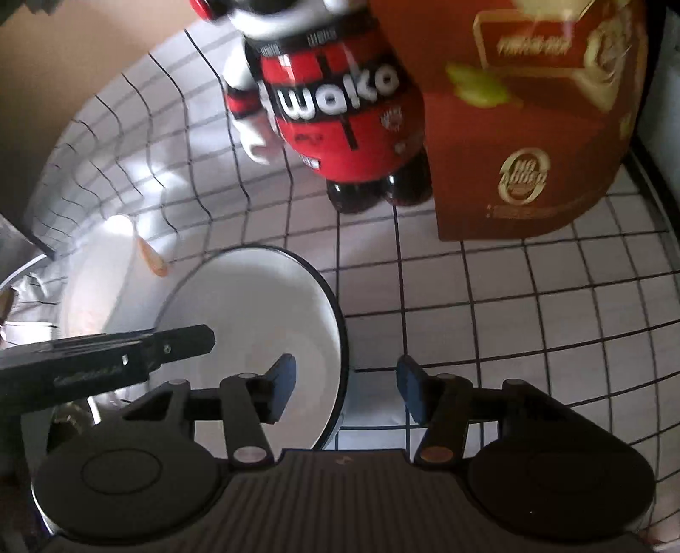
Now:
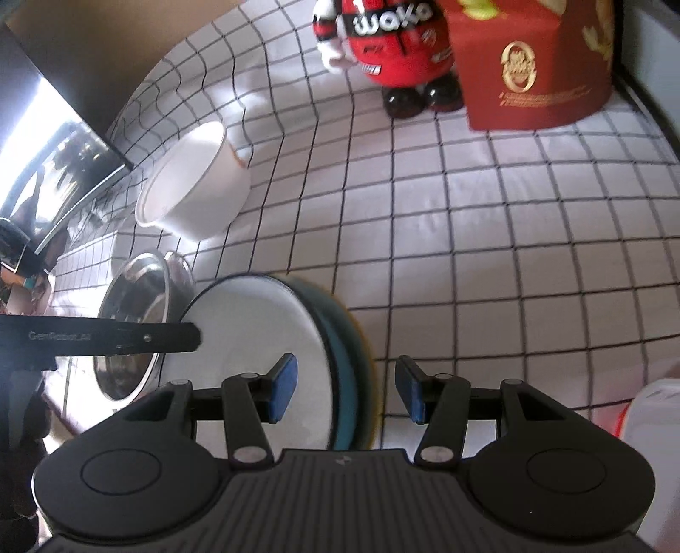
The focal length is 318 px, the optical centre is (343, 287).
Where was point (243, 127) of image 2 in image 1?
[163, 212]
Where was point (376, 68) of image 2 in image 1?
[315, 162]
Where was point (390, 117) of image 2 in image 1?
[336, 210]
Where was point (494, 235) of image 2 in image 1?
hidden
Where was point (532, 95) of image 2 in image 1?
[532, 208]
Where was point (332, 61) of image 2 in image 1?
[253, 148]
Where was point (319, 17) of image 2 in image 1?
[233, 87]
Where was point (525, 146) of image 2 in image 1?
[510, 267]
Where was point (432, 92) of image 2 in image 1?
[392, 180]
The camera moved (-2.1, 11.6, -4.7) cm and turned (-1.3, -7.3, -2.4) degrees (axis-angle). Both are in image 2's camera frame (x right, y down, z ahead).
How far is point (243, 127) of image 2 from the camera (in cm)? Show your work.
Match in image 1: (163, 212)
Lens distortion: too large to triangulate
Depth ≈ 36.8 cm
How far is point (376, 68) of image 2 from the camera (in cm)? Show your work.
Match in image 1: (315, 162)
Lens distortion: too large to triangulate
Depth ≈ 24.4 cm
